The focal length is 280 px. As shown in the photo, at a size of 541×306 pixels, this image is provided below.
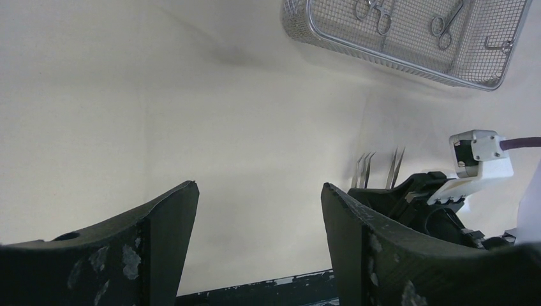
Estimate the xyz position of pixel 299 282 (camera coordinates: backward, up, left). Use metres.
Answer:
(-0.444, -0.207, -0.048)

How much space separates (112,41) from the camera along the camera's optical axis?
258 mm

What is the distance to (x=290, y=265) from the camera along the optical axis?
0.43m

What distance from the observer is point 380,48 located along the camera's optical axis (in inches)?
15.09

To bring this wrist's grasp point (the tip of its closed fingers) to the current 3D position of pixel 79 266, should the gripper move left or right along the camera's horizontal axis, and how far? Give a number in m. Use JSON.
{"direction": "left", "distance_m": 0.034}

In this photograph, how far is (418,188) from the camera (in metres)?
0.27

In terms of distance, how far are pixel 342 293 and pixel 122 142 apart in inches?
10.37

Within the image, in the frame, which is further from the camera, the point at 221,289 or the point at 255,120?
the point at 221,289

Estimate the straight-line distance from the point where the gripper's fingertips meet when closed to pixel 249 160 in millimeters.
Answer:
201

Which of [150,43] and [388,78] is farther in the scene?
[388,78]

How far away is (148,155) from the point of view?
0.983 ft

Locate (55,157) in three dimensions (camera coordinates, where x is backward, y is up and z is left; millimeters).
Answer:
(-265, -2, 209)

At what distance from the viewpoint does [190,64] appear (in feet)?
0.95

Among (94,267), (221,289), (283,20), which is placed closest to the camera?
(94,267)

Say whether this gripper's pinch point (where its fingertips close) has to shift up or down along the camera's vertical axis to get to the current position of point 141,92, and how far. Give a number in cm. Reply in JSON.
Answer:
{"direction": "up", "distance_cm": 8.1}

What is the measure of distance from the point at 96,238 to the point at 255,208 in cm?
30.7

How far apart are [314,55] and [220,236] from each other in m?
0.26

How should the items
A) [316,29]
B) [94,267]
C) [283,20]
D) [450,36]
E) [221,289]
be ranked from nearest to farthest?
[94,267]
[316,29]
[283,20]
[221,289]
[450,36]

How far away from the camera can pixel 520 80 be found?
536 millimetres

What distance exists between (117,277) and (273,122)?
0.29 metres

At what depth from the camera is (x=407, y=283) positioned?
2.27 inches

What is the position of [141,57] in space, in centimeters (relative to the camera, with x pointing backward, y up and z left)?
(-27.1, 9.6, 12.7)

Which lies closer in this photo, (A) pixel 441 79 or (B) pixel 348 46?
(B) pixel 348 46

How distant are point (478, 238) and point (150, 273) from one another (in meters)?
0.29

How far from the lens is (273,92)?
1.104 feet

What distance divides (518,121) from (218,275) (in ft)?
2.19

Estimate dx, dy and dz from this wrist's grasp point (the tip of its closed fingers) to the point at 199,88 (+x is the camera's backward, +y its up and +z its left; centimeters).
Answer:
(-15.2, 9.0, 7.1)
